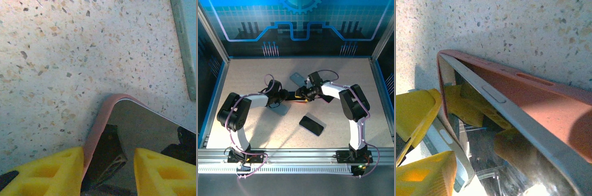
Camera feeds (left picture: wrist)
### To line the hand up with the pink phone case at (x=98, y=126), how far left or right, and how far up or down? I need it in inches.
0.3 inches to the left, 0.5 inches up

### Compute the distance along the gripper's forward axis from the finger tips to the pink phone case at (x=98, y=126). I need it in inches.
0.5 inches

